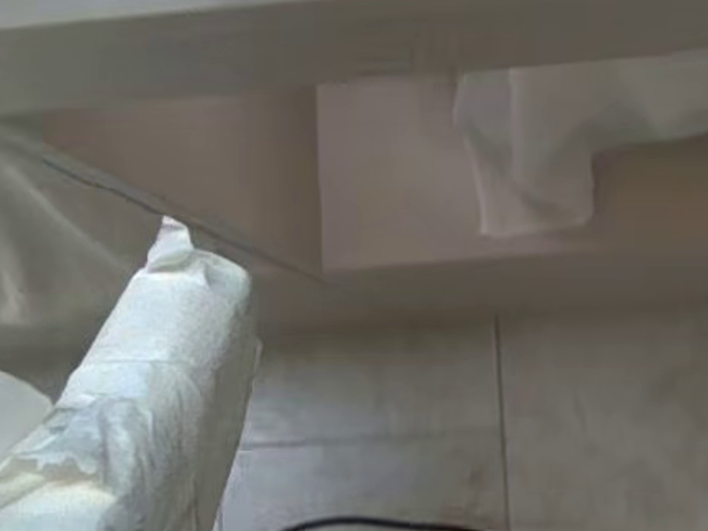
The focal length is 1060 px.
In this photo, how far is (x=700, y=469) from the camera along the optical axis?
3.623ft

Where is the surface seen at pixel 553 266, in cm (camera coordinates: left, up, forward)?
(-15.7, 0.0, 81.7)

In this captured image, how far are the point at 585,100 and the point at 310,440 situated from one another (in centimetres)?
67.9

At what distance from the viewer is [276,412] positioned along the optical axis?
1256 millimetres

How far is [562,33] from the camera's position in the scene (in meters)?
0.330

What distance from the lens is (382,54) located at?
0.351m

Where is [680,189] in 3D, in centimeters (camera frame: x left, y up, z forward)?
(-23.8, 5.7, 74.8)

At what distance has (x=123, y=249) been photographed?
79.2 cm

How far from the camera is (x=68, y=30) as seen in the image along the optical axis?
0.329 meters

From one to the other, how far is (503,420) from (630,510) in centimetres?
17.3

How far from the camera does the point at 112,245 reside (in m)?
0.808

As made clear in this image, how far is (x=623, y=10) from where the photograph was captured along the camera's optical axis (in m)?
0.310

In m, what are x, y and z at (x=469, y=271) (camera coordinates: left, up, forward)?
(-0.095, -0.004, 0.844)

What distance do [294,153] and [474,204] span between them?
0.134 m

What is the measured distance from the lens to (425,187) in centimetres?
80.5
